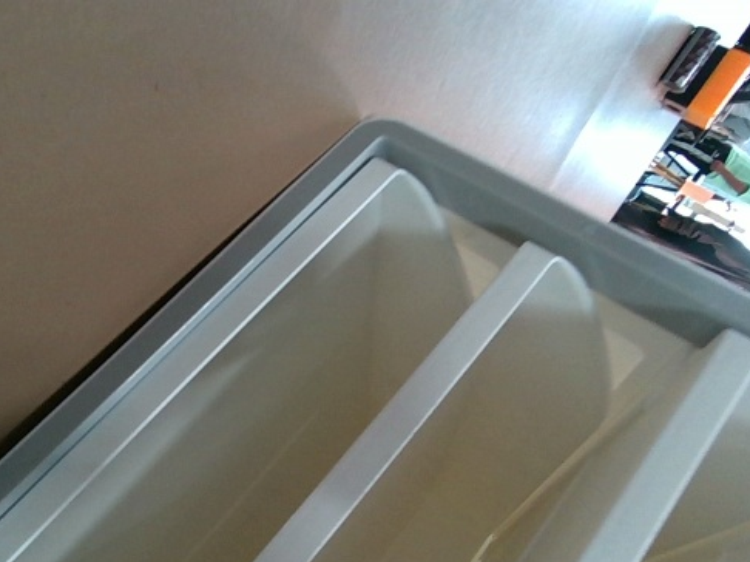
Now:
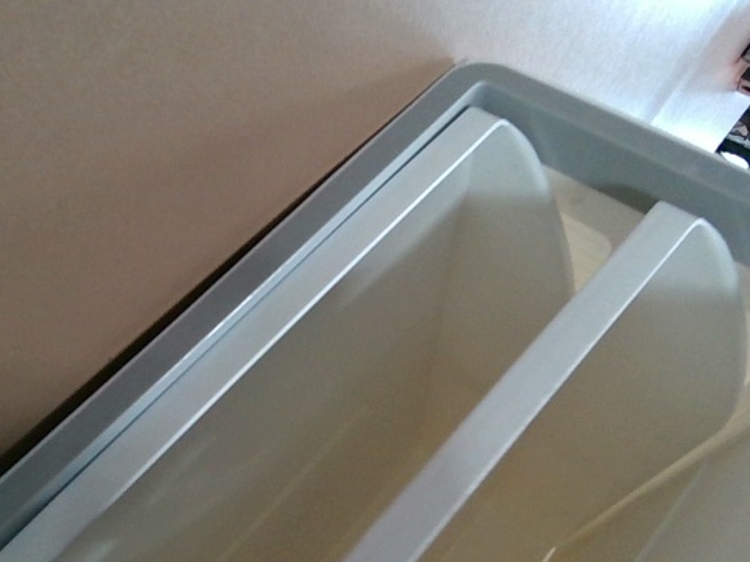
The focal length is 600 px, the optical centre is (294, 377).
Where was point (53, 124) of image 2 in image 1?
[11, 203]
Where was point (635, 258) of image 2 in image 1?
[507, 288]
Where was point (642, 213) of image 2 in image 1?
[515, 250]
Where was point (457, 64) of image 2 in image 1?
[362, 120]
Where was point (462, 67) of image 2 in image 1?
[366, 123]
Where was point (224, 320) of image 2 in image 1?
[161, 345]
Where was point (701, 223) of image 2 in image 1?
[558, 259]
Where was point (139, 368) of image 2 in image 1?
[89, 386]
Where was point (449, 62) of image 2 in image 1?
[356, 118]
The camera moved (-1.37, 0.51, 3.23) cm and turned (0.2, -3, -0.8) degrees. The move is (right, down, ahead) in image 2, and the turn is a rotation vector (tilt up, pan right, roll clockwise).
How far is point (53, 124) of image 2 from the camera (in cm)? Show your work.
In image 1: (11, 203)
Lens distortion: small
With the camera's turn undone = (11, 203) rotated by (-0.2, 3, 0.8) degrees = (51, 206)
Disparity in y = 206 − 124 = 82 px
Pixels from centre = 206 − 377 = -171 px
Depth = (focal length × move down − pixels from centre × move ahead) / disparity = (600 × 0.51 − (-171) × 3.23) / 82 = (306 − (-552.33)) / 82 = 858.33 / 82 = 10.5 cm
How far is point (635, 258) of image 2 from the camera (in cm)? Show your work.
In image 1: (507, 288)
Lens distortion: small
With the camera's turn undone = (507, 288) rotated by (-0.2, 3, 0.8) degrees = (544, 292)
Disparity in x = 544 − 635 = -91 px
Pixels from centre = 544 − 294 = 250 px
Depth = (focal length × move right − pixels from centre × move ahead) / disparity = (600 × (-1.37) − 250 × 3.23) / (-91) = (-822 − 807.5) / (-91) = -1629.5 / (-91) = 17.9 cm
